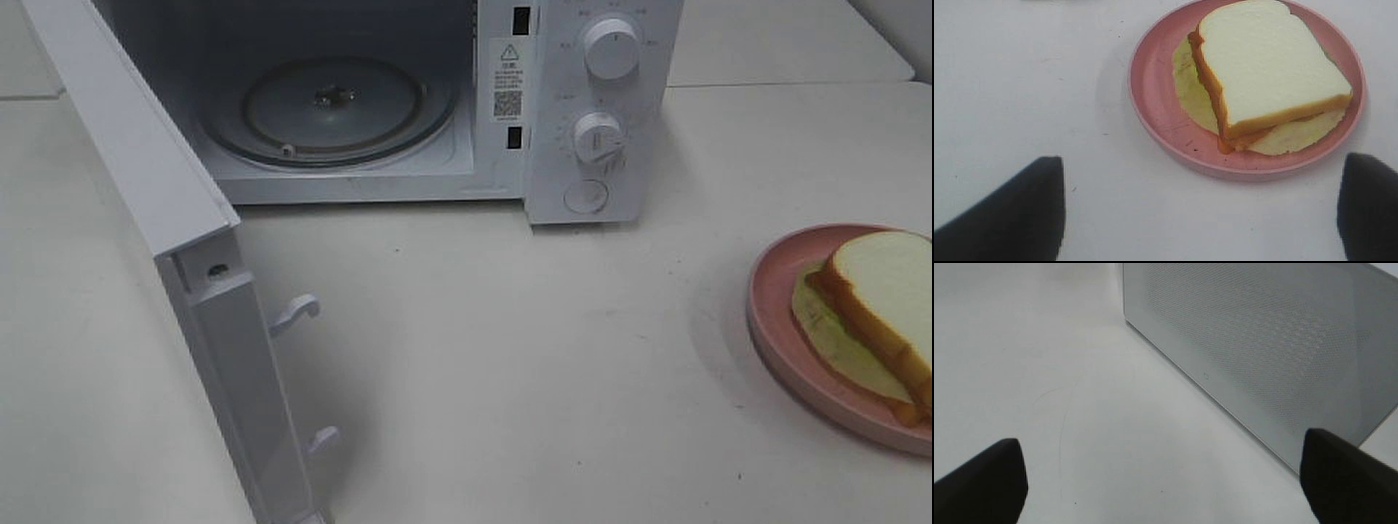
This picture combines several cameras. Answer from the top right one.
- How far off are the gripper fingertips from the sandwich located at (1270,69)?
- 11.4 in
- Is the plate located at (1149,84) further left than the gripper is? Yes or no?
- Yes
- Would the gripper still be short of the plate located at (1149,84) after advancing 7 in in the direction it points? Yes or no?
- Yes
